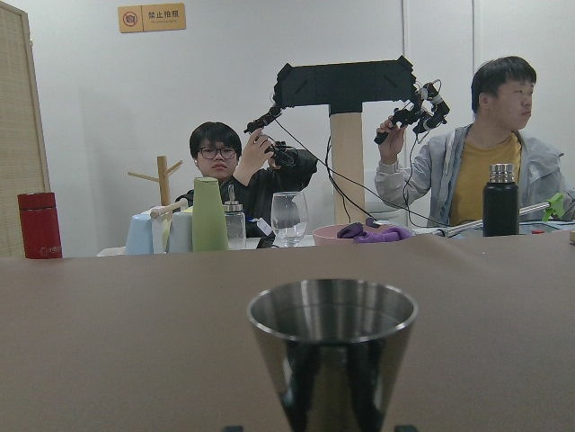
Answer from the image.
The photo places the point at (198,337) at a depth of 39.2 cm.
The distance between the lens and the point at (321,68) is 128.8 cm.
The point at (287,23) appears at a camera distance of 253.9 cm.
